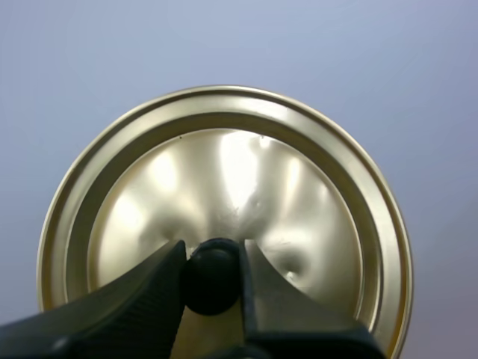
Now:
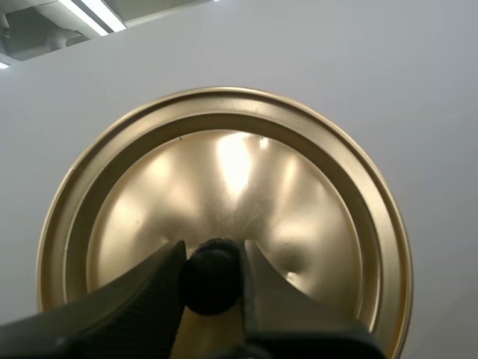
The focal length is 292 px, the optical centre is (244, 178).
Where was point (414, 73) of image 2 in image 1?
out of view
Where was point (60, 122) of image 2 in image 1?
out of view
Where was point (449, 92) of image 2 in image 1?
out of view
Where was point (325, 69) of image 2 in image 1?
out of view
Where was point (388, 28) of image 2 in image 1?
out of view
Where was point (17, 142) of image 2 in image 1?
out of view
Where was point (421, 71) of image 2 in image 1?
out of view
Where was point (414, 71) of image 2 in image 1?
out of view
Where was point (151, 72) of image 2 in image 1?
out of view
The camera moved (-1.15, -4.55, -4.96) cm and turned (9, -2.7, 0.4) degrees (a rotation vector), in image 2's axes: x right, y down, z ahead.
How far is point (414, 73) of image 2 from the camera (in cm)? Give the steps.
In image 1: out of view, so can't triangulate
Depth ≈ 35.9 cm
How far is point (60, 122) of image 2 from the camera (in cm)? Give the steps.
In image 1: out of view, so can't triangulate
Depth ≈ 37.1 cm
